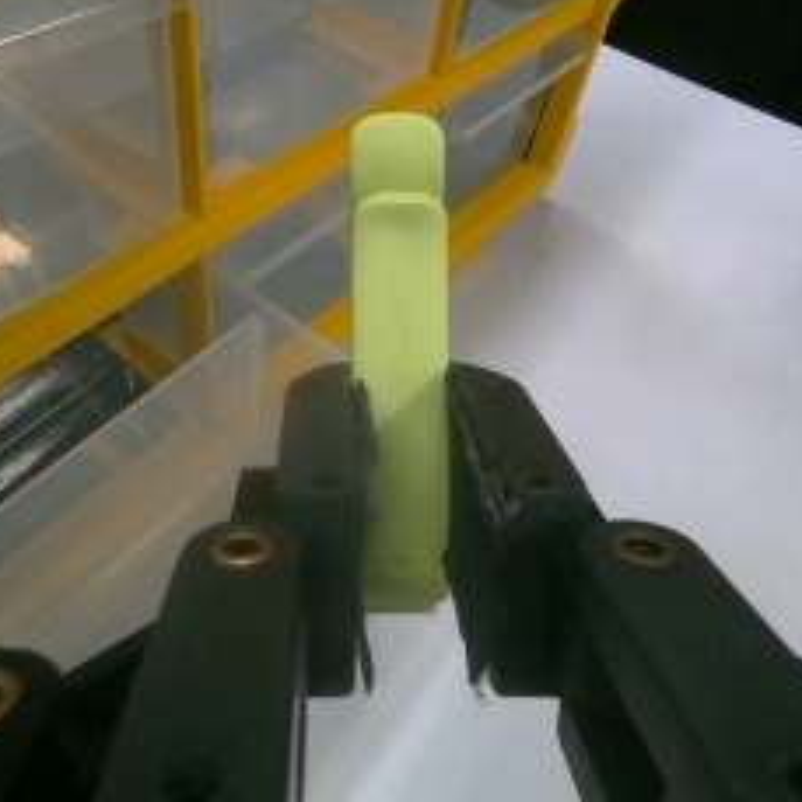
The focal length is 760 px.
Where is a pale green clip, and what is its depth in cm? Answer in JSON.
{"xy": [408, 362], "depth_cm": 9.0}
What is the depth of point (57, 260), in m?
0.194
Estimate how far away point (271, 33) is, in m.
0.209
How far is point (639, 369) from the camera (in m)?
0.366
